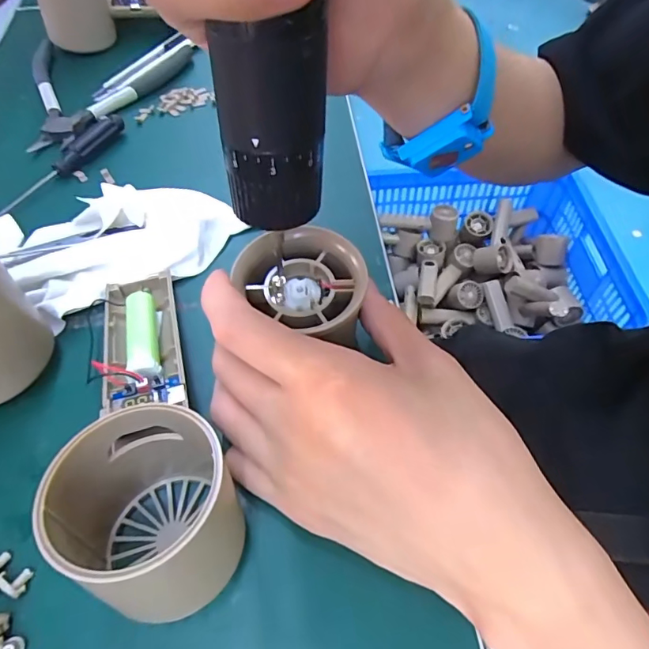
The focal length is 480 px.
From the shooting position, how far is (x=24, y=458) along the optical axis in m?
0.21

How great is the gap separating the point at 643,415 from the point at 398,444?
0.22 m

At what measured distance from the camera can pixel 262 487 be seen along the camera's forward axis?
0.19 metres

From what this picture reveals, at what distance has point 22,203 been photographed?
0.29 m

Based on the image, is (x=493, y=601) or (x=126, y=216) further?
(x=126, y=216)

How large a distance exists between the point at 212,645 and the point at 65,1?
0.44 m

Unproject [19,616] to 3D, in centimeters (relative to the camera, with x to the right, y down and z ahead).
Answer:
(-11.4, 10.9, 18.0)

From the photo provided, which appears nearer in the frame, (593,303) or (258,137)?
(258,137)

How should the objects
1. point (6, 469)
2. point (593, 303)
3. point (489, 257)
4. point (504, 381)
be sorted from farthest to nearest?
point (489, 257)
point (593, 303)
point (504, 381)
point (6, 469)

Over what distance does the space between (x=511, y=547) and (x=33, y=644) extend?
17.1 centimetres

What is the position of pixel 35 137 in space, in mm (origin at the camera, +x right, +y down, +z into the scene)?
(-203, -131, 326)

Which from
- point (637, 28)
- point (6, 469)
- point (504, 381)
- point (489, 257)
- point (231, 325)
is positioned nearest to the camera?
point (231, 325)

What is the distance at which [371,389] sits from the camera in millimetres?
167

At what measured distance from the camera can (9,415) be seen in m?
0.22

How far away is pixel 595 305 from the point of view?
85.5 centimetres

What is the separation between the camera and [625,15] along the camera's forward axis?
0.26 meters

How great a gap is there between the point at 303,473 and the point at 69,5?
0.40 m

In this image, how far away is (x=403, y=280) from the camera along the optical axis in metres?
0.98

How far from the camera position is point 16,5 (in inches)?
17.52

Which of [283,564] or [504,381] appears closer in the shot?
[283,564]

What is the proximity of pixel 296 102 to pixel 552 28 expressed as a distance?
2.40 meters

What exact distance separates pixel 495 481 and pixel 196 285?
182mm

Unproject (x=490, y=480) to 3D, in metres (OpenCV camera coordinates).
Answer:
(0.052, 0.049, 0.156)
